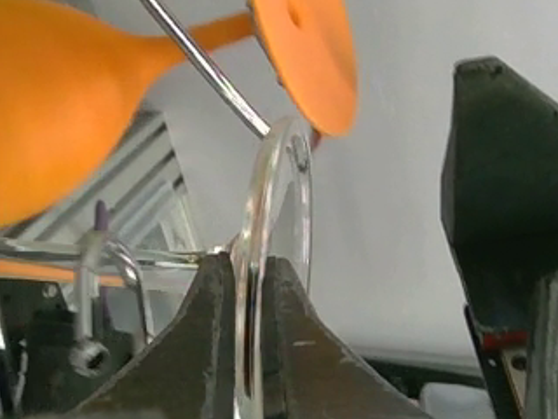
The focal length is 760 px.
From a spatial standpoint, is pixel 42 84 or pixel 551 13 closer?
pixel 42 84

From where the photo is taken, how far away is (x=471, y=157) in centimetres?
23.8

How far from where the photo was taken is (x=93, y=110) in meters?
0.23

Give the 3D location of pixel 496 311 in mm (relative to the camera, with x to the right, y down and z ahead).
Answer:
(72, 34, 252)

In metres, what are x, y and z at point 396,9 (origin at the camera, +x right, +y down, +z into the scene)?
(0.092, -0.157, 0.586)

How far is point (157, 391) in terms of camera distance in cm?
8.3

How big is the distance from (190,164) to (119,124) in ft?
1.73

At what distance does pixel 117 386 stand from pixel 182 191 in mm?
693

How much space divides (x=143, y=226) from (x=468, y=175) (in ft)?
1.66

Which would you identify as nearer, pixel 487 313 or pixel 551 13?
pixel 487 313

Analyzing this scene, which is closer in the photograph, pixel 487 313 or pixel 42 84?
pixel 42 84

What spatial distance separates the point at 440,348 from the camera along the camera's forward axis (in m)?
0.75

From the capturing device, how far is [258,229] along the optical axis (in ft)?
0.48

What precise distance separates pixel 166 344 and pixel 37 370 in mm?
364

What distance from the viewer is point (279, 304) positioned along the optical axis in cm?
11.2

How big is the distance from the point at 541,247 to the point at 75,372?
0.27 meters

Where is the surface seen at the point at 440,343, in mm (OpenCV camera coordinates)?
(158, 130, 749)

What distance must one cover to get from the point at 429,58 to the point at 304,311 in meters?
0.52

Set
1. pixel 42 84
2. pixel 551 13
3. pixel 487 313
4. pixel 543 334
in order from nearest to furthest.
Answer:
pixel 543 334 → pixel 42 84 → pixel 487 313 → pixel 551 13

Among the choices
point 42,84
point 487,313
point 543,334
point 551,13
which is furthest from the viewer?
point 551,13

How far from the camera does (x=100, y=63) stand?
0.22m

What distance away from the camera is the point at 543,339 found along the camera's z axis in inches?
6.65

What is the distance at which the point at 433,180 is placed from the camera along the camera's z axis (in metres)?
0.65
